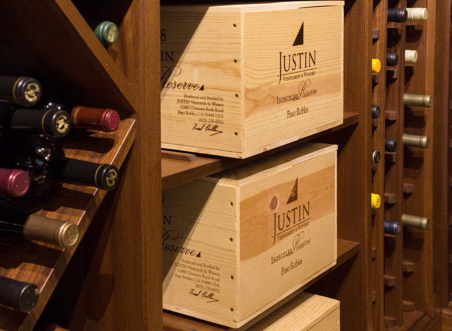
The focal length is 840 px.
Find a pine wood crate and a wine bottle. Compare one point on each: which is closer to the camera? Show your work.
Pine wood crate: pixel (249, 234), depth ≈ 164.6 cm
Wine bottle: pixel (91, 117), depth ≈ 127.9 cm
Compare the depths: 127.9 < 164.6
Closer to the camera: wine bottle
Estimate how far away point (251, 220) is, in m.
1.647
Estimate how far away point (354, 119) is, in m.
2.087
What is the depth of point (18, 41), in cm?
131.3
